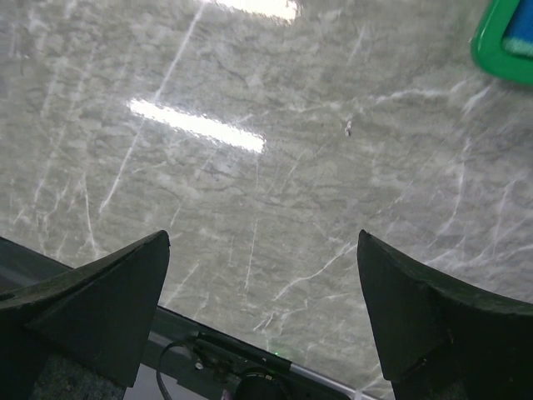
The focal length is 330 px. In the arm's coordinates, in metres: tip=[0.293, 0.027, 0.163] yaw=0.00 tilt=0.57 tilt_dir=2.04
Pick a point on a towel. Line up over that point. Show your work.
Towel: pixel (519, 33)
Spot straight below the gripper: (317, 156)
Offset right in the image ~ 0.114 m
Offset up in the image ~ 0.089 m
Image right, in the arm's axes = (cos(yaw), sin(yaw)) = (cos(0.00), sin(0.00)) = (1.000, 0.000)
Image up, in the arm's axes = (-sin(yaw), cos(yaw)) = (0.000, 1.000)
Move = offset right * image right + offset up * image up = 0.114 * (1.000, 0.000) + 0.089 * (0.000, 1.000) = (0.114, 0.089) m
Goal = tip + move = (0.293, 0.027) + (0.114, 0.089) = (0.407, 0.116) m
Length of the move = sqrt(0.114**2 + 0.089**2) = 0.145 m
Lined up already (within 0.02 m)? 0.145 >= 0.02, so no
